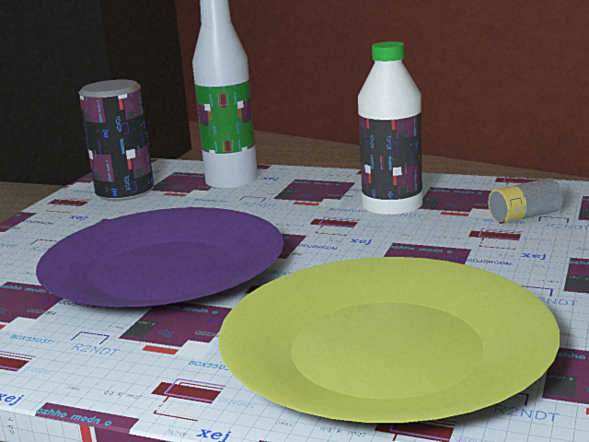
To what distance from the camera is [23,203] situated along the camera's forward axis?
3.590 metres

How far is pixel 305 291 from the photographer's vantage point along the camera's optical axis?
0.673m

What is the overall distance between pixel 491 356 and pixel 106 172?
1.666 ft

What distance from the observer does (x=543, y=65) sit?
3384 mm

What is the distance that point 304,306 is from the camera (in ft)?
2.162

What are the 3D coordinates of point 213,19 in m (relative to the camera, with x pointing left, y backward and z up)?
(0.085, -0.908, 0.212)

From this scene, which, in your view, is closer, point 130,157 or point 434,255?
point 434,255

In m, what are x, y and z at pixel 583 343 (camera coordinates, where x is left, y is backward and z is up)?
(-0.201, -0.597, -0.085)

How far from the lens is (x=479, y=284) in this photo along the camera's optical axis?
2.159ft

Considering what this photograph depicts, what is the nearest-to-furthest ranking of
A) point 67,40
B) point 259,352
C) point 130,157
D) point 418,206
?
1. point 259,352
2. point 418,206
3. point 130,157
4. point 67,40

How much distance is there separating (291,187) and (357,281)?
0.923 feet

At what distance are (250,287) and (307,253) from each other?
8.0cm

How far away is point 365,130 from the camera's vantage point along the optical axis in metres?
0.835

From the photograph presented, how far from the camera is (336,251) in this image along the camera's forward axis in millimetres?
775

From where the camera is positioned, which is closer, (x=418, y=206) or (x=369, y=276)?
(x=369, y=276)

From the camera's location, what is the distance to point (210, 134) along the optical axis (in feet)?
3.096

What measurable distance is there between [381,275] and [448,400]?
0.179 meters
